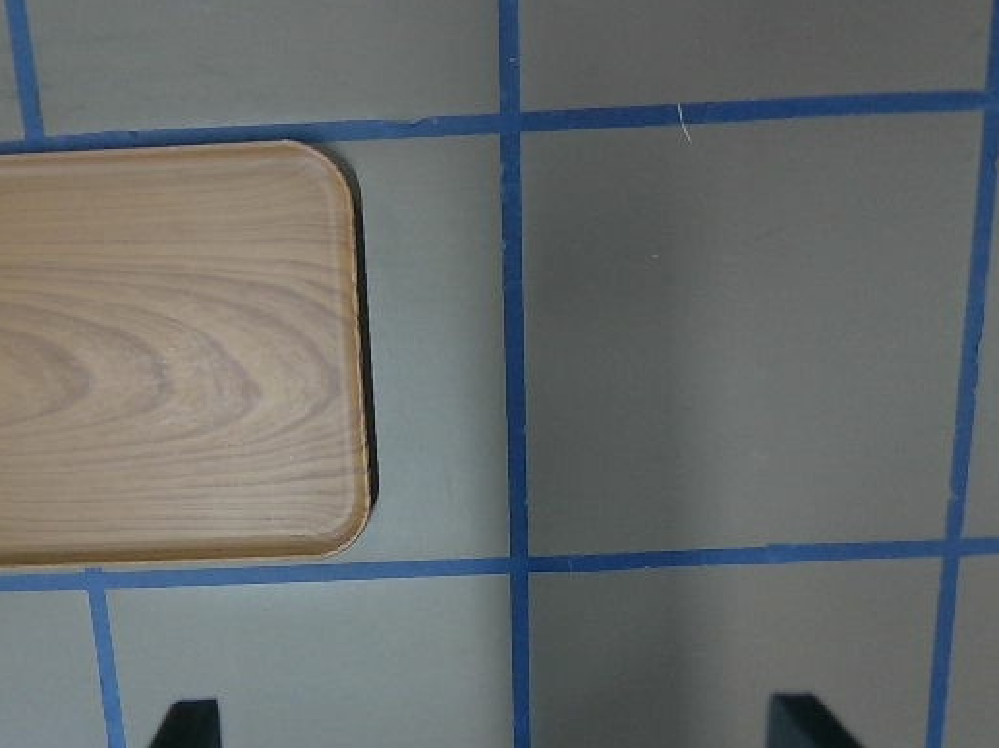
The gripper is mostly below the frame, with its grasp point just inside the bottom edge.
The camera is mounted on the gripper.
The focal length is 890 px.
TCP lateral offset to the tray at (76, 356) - 196 mm to the left
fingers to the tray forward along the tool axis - 325 mm
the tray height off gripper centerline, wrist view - 45 mm up
